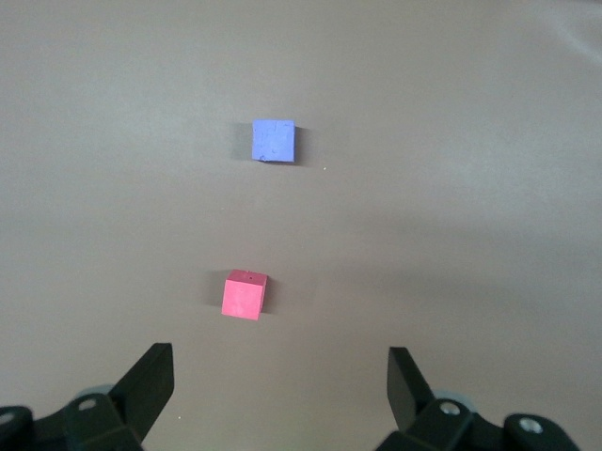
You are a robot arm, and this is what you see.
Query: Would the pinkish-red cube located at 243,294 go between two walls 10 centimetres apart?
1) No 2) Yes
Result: 2) Yes
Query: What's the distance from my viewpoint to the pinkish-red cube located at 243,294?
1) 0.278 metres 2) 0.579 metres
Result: 2) 0.579 metres
